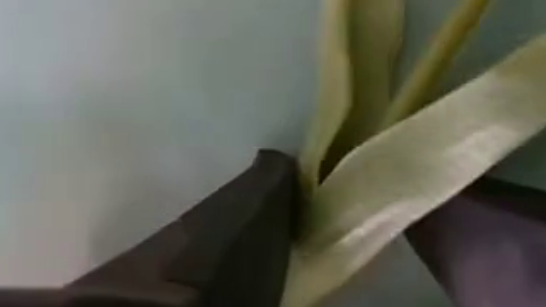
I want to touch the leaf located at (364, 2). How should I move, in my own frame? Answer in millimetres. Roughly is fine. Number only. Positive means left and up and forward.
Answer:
+6, +36, -8
